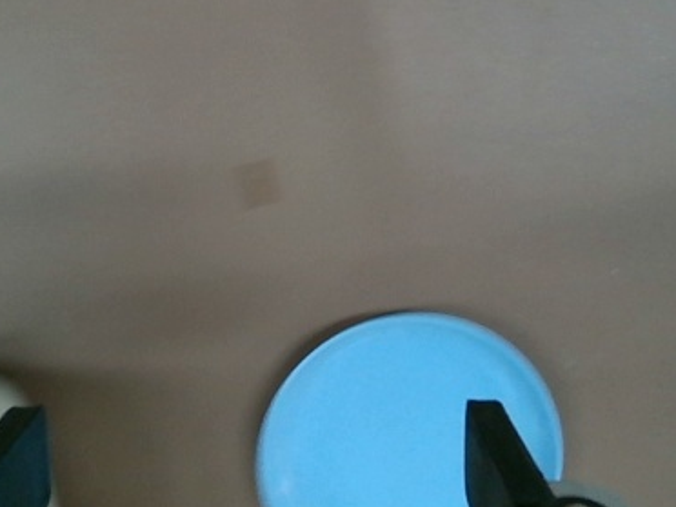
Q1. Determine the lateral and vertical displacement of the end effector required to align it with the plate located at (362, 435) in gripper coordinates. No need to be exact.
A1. It's 5 centimeters to the right and 16 centimeters down in the gripper's frame.

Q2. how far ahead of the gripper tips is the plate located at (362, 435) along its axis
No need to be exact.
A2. 30 centimeters more.

